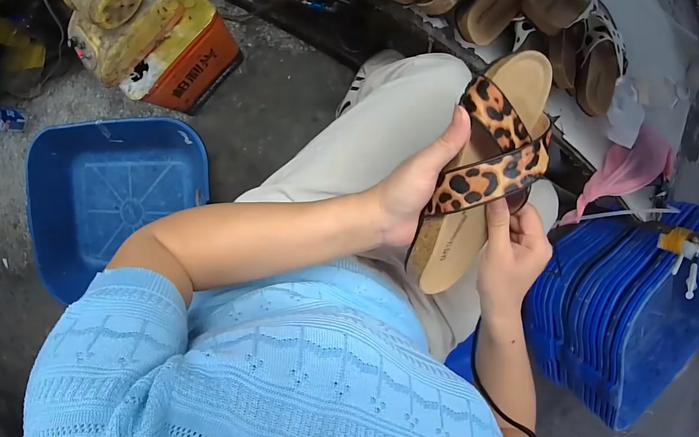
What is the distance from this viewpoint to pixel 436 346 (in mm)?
466

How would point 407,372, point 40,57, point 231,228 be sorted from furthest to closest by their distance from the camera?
point 40,57, point 231,228, point 407,372

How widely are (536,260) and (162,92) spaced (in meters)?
0.691

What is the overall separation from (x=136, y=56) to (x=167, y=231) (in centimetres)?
44.1

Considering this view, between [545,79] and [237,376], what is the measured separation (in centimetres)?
32.7

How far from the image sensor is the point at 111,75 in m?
0.496

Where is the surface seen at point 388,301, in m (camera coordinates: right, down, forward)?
(0.043, 0.093, 0.386)

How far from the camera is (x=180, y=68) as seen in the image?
59.7 centimetres

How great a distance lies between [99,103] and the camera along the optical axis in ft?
2.769

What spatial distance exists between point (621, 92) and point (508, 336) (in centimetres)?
53.3

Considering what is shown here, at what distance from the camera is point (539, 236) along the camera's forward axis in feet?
0.953

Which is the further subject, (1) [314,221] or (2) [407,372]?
(1) [314,221]

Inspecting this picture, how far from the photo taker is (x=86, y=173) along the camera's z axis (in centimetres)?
85.1

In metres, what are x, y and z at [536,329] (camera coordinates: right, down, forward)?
(0.551, 0.340, 0.910)

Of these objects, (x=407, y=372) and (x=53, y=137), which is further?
(x=53, y=137)

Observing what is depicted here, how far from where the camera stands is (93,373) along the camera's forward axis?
0.128 m

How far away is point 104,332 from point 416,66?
1.573ft

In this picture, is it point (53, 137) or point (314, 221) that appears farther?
point (53, 137)

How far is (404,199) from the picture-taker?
272 millimetres

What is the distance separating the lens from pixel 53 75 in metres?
0.768

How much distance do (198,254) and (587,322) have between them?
2.769ft

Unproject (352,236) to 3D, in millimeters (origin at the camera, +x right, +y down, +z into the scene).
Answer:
(3, 15, 297)

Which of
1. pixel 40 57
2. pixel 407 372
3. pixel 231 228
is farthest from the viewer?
pixel 40 57
